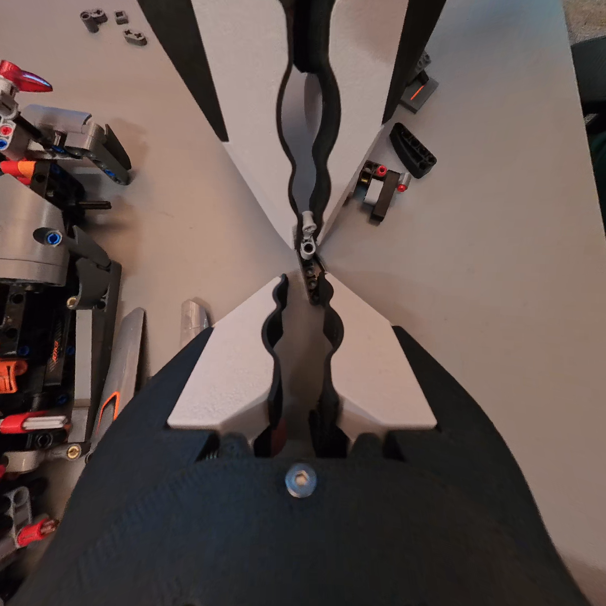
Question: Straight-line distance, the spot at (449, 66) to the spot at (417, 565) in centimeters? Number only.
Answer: 29.2

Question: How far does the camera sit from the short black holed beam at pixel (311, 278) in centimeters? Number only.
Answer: 15.3

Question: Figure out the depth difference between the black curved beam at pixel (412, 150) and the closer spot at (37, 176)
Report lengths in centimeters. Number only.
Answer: 4.0

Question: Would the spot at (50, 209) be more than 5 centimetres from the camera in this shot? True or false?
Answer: True.

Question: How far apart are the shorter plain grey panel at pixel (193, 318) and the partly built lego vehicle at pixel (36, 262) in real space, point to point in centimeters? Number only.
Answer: 6.7

